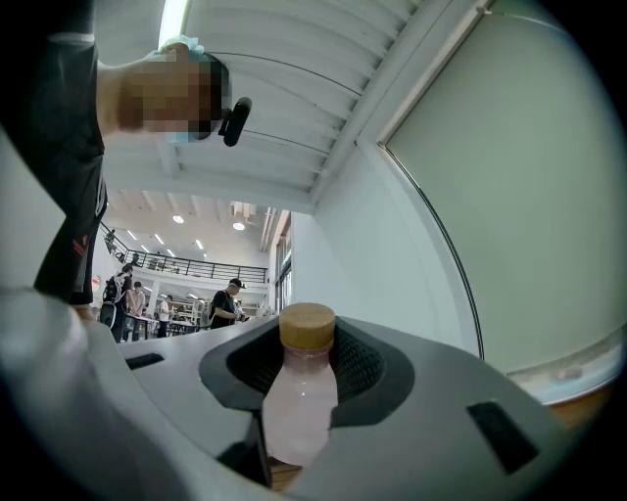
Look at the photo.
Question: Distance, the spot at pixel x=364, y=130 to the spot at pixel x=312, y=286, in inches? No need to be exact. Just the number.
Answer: 77

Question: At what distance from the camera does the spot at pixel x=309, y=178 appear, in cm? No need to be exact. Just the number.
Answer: 204

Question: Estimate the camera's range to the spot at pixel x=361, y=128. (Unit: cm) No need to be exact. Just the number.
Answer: 121

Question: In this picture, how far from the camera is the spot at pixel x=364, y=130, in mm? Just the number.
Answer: 1178

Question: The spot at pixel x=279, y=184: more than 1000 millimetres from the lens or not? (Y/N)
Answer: Y

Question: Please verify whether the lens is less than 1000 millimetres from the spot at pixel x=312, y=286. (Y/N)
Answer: N

